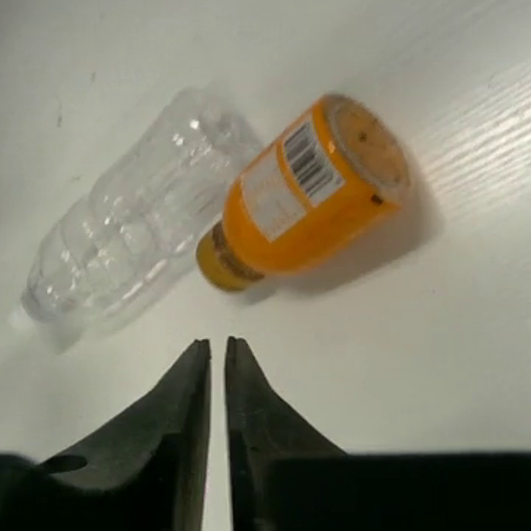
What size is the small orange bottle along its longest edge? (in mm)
roughly 123 mm
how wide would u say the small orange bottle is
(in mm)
roughly 58 mm
